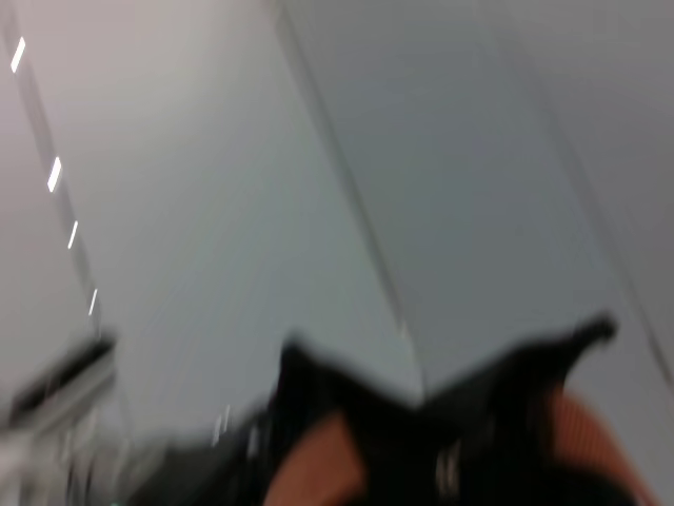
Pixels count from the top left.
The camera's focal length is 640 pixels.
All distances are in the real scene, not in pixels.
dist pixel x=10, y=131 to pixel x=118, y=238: 0.198 m
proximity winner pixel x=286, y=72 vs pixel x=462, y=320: pixel x=462, y=320
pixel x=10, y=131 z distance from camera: 0.831 m
